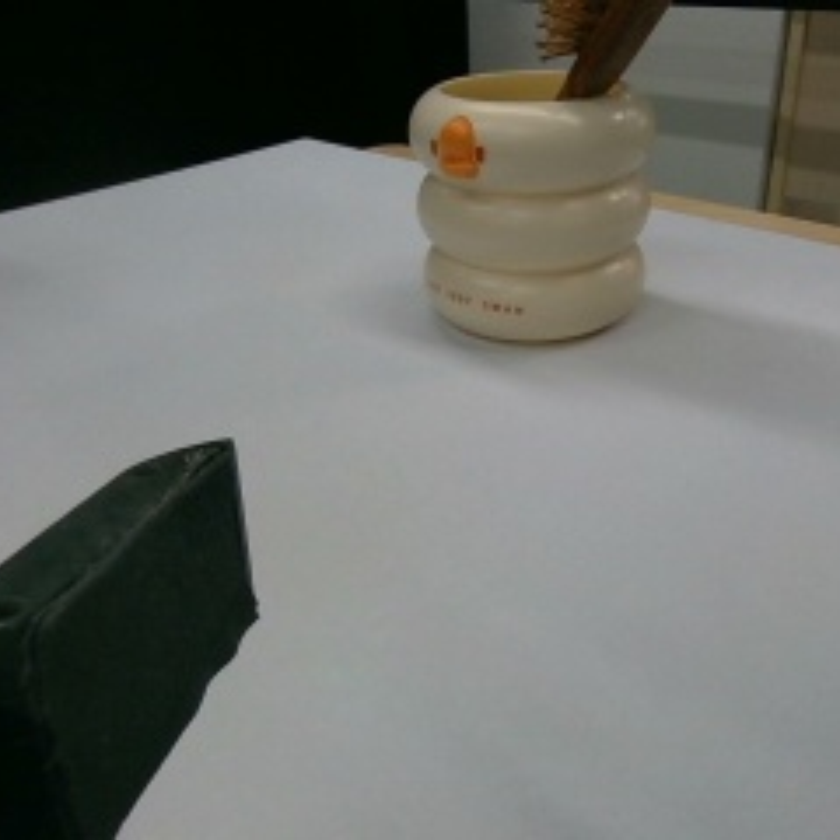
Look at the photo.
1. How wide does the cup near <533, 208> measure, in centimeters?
Approx. 9.8 cm
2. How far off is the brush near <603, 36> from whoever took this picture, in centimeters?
Approx. 27.3 cm
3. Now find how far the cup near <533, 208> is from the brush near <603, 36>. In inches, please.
Approx. 2.6 in
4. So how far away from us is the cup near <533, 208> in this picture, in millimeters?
Approx. 301 mm
